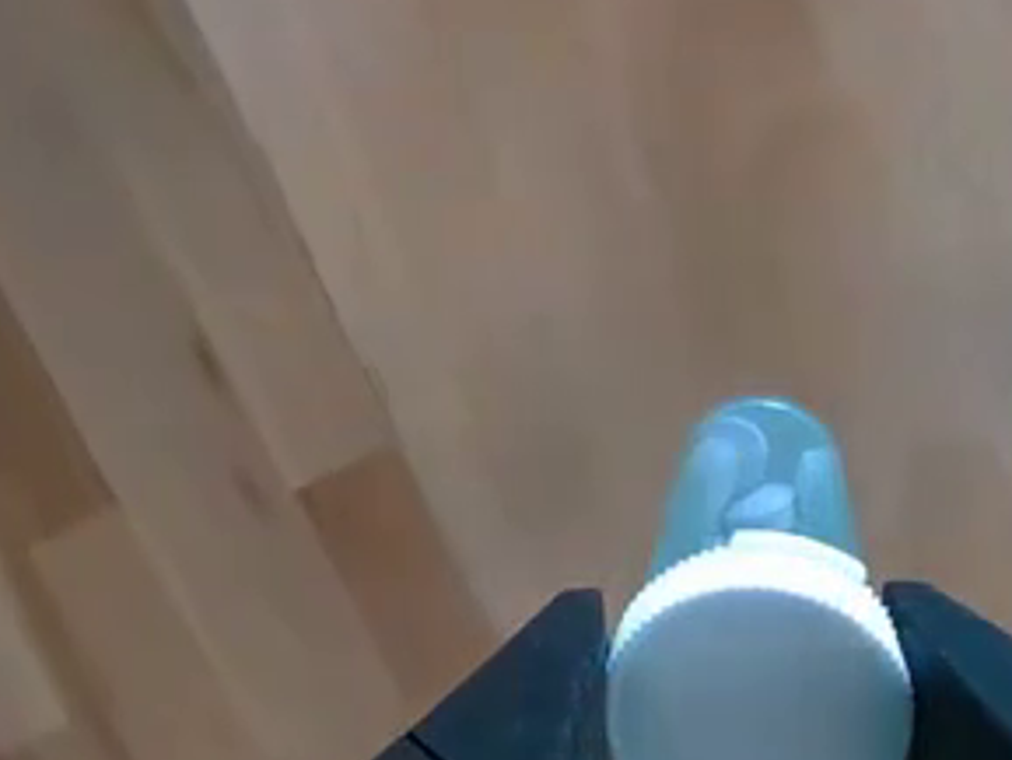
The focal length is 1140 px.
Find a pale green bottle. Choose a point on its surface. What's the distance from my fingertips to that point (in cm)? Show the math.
Where the fingertips would meet: at (755, 634), depth ≈ 10.9 cm
Pale green bottle: at (754, 632), depth ≈ 9.2 cm
Forward = object depth − fingertip depth = 9.2 − 10.9 = -1.7 cm
Right of the fingertips ≈ -0.2 cm
Down from the fingertips ≈ -0.3 cm
Straight-line distance = √(forward² + right² + down²) = √((-1.7)² + (-0.2)² + (-0.3)²) = 1.7 cm
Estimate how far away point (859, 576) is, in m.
0.099
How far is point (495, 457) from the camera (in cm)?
16.7
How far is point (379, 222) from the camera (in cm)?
16.2
